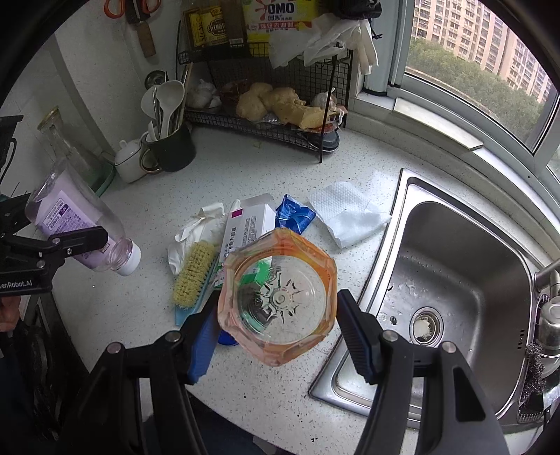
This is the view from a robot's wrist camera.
1. How do the orange bottle near (278, 301) and the counter near (349, 157) compare, which is closer to the camera?
The orange bottle
2. Work out which of the blue wrapper near (294, 213) and the white box near (250, 220) is closer to the camera.
The white box
3. Is the scrub brush near (194, 273) farther from the camera than the tissue near (348, 213), or is it the other way around?
The tissue
4. Would you mind estimating how wide the orange bottle near (278, 301) is?
Around 0.058 metres
